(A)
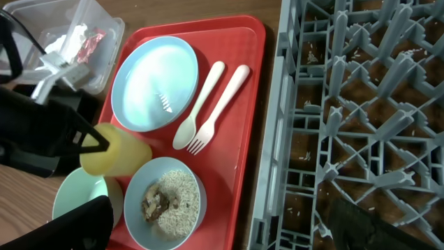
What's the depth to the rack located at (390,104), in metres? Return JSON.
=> {"estimate_m": 0.26}
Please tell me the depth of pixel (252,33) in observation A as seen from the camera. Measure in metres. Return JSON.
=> {"estimate_m": 0.37}
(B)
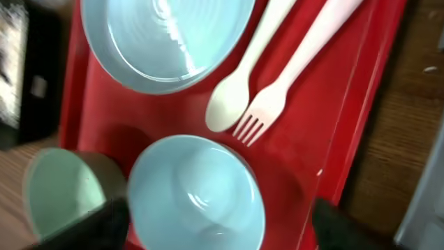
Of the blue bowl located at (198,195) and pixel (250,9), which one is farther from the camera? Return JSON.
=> {"estimate": "blue bowl located at (198,195)"}
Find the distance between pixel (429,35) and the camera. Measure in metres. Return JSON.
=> {"estimate_m": 0.16}
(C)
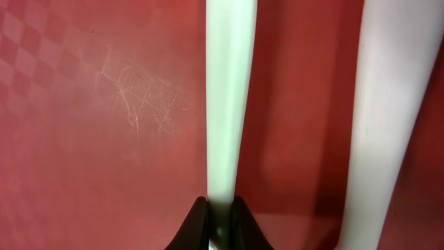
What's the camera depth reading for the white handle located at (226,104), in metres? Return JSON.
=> {"estimate_m": 0.08}
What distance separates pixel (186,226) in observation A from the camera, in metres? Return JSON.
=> {"estimate_m": 0.31}
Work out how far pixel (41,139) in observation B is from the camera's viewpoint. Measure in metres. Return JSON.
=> {"estimate_m": 0.29}
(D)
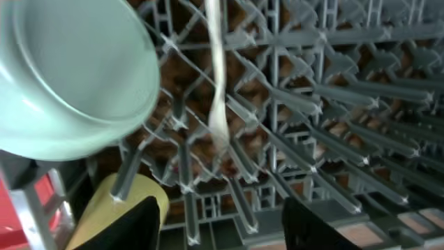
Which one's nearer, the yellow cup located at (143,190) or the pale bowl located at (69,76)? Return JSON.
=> {"estimate": "pale bowl"}
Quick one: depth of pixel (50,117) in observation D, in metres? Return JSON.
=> {"estimate_m": 0.11}
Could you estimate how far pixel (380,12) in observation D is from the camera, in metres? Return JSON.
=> {"estimate_m": 0.23}
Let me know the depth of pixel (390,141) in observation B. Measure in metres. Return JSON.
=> {"estimate_m": 0.17}
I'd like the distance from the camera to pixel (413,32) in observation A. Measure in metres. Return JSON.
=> {"estimate_m": 0.26}
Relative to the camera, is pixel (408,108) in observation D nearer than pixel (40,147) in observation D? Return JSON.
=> {"estimate": false}
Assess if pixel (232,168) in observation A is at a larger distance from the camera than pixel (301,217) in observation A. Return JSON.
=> {"estimate": true}
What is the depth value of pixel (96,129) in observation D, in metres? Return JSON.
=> {"estimate_m": 0.12}
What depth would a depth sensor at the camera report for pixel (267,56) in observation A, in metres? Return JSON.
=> {"estimate_m": 0.35}
